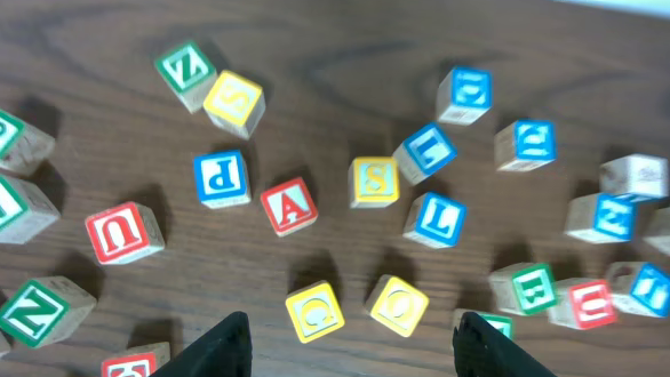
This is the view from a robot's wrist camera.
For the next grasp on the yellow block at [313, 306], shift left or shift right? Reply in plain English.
The side of the gripper that the yellow block at [313, 306] is on is the left.
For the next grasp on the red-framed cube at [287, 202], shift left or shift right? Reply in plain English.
The side of the gripper that the red-framed cube at [287, 202] is on is the left.
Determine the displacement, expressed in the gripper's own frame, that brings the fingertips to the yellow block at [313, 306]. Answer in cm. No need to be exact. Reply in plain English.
In the end effector's own frame, reaching the yellow block at [313, 306] takes a move of 2 centimetres to the left, 9 centimetres down and 11 centimetres forward.
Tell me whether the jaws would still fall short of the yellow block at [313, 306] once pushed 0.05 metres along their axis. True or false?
True.
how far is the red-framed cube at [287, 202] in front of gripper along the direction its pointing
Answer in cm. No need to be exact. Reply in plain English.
The gripper's remaining advance to be level with the red-framed cube at [287, 202] is 15 centimetres.
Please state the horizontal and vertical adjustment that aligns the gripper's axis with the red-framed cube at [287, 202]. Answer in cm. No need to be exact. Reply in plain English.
The alignment correction needed for the red-framed cube at [287, 202] in the gripper's frame is 4 centimetres to the left and 3 centimetres down.
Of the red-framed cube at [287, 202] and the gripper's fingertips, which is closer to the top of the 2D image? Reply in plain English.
The red-framed cube at [287, 202] is nearer the top of the 2D image than the gripper's fingertips.
